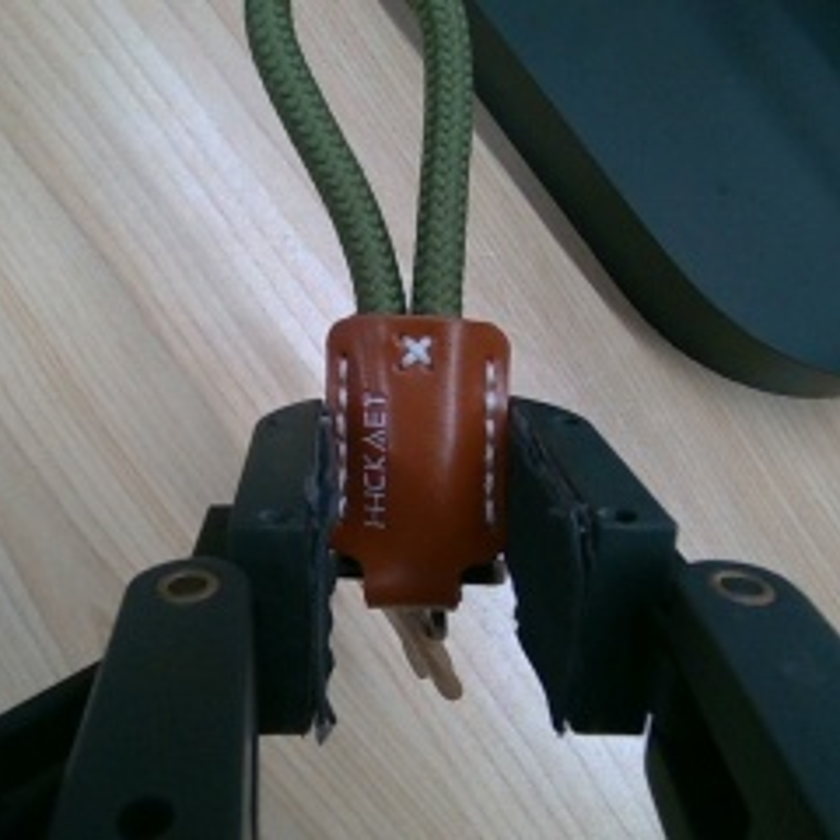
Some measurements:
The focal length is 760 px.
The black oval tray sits 25.2 centimeters from the camera.
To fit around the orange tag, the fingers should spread 2.1 centimeters.
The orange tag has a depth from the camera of 9.2 centimeters.
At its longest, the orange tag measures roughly 3.5 centimeters.
